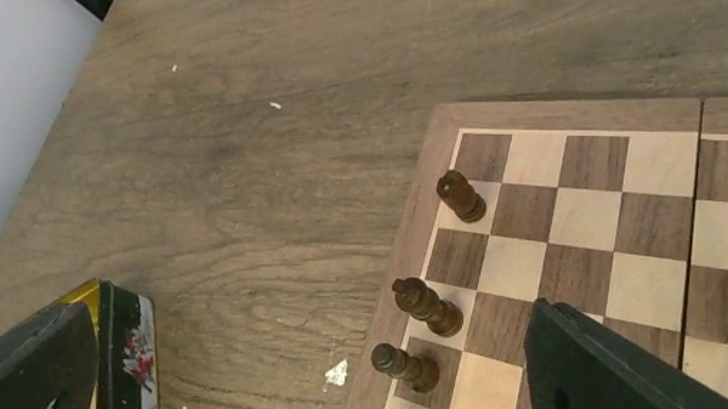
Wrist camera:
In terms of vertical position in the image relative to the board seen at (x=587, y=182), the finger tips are further down.
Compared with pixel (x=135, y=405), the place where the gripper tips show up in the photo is higher.
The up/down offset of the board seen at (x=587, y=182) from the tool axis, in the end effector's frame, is 69mm down.
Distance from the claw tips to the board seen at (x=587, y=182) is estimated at 236mm.
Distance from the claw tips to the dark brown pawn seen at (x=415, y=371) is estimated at 192mm.
